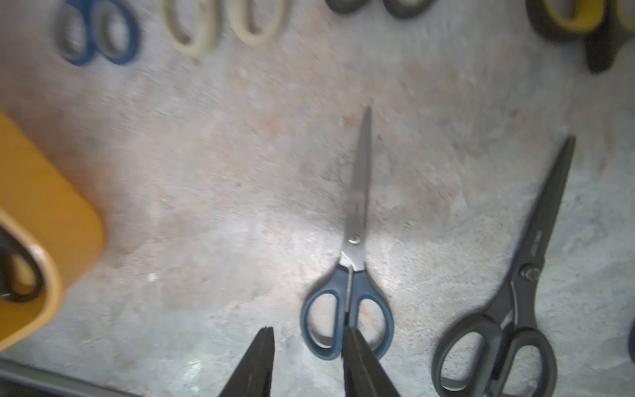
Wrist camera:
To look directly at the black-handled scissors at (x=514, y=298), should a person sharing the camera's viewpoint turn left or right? Right.
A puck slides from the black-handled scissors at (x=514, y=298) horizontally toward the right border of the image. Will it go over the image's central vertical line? No.
